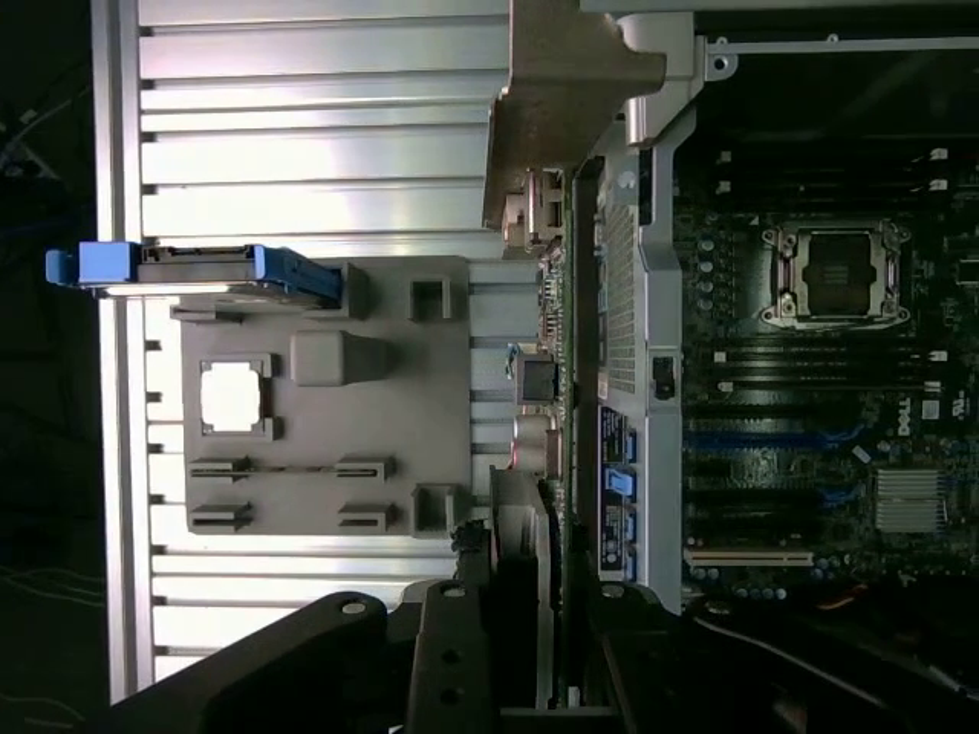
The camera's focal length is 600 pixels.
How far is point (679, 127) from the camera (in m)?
0.29
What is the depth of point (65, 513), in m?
1.34
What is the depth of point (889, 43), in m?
0.27
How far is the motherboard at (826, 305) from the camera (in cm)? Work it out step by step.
Physical size ≈ 30.5 cm
Edges: (826, 144), (826, 581)
Apparent size = 581 - 144 = 437 px
Depth = focal length · physical size / apparent size = 600 · 30.5 / 437 = 41.9 cm
